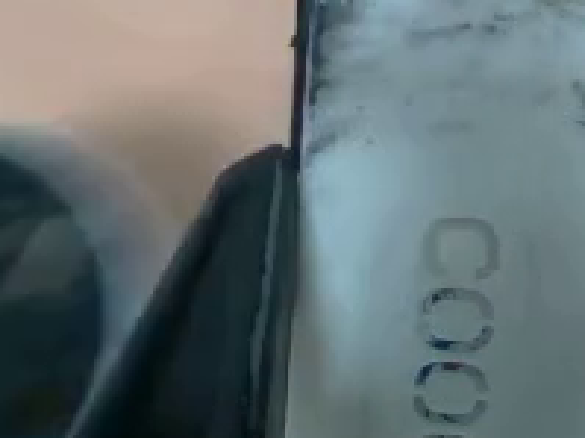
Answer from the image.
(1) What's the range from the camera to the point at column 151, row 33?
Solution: 26.0in
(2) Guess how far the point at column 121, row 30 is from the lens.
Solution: 26.1in
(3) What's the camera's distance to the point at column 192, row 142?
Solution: 23.4in
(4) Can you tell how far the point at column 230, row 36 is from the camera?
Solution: 25.7in
